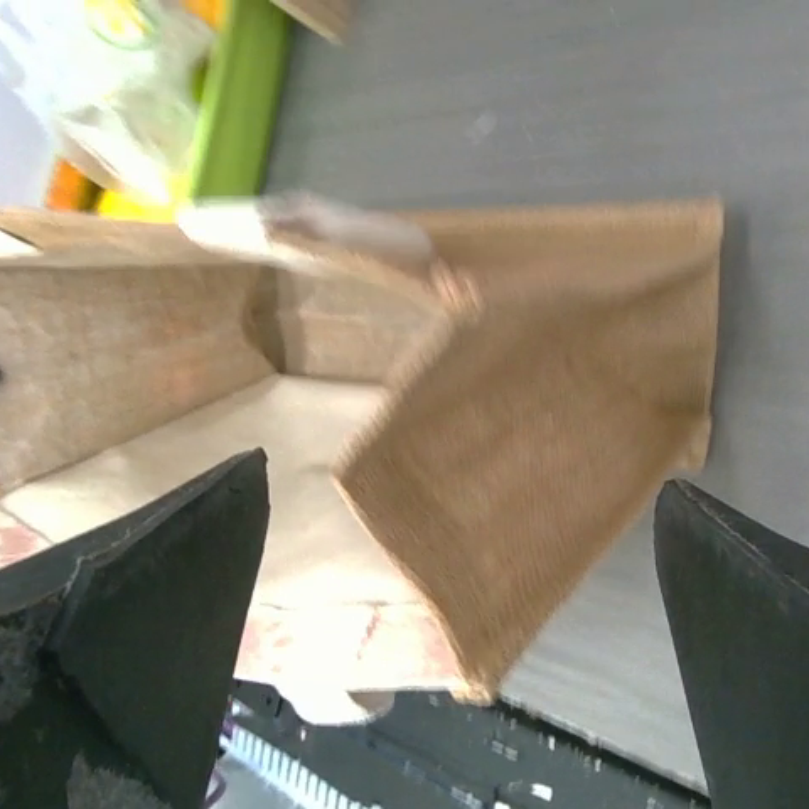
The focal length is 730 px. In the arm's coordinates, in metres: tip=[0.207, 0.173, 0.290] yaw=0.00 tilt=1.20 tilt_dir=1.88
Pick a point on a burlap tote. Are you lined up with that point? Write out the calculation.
Burlap tote: pixel (454, 358)
Where the gripper would land, going straight down: (798, 532)
Error right in the image ≈ -0.030 m
Error up in the image ≈ 0.040 m
Image right, in the arm's axes = (cos(yaw), sin(yaw)) = (cos(0.00), sin(0.00)) = (1.000, 0.000)
Image up, in the arm's axes = (-sin(yaw), cos(yaw)) = (0.000, 1.000)
Move = error right × image right + error up × image up = -0.030 × (1.000, 0.000) + 0.040 × (0.000, 1.000) = (-0.030, 0.040) m
New position = tip + move = (0.207, 0.173) + (-0.030, 0.040) = (0.177, 0.213) m
Distance to move = √((-0.030)² + 0.040²) = 0.050 m
Lined up (within 0.02 m)? 0.050 ≥ 0.02, so no
